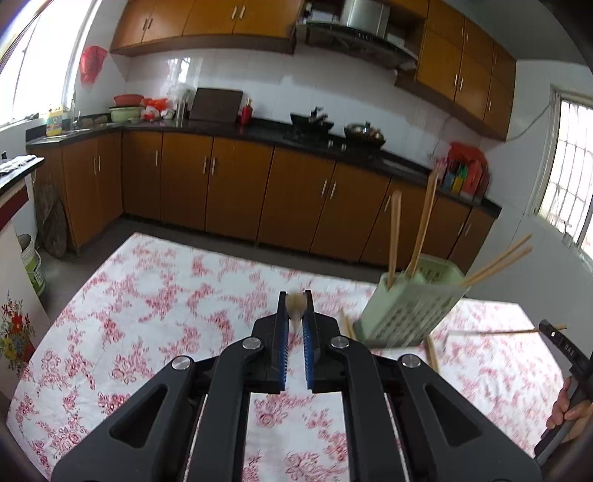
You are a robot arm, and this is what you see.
| the table at pixel (x=156, y=297) depth value | 0.29 metres |
| more remote of the surface at (x=305, y=187) and the surface at (x=305, y=433) | The surface at (x=305, y=187) |
| range the surface at (x=305, y=433) to the table at pixel (x=156, y=297) | 0.28 metres |
| nearest to cam (the surface at (x=271, y=412)|the surface at (x=115, y=235)) | The surface at (x=271, y=412) |
| the surface at (x=145, y=205) z distance from camera | 1.44 metres |
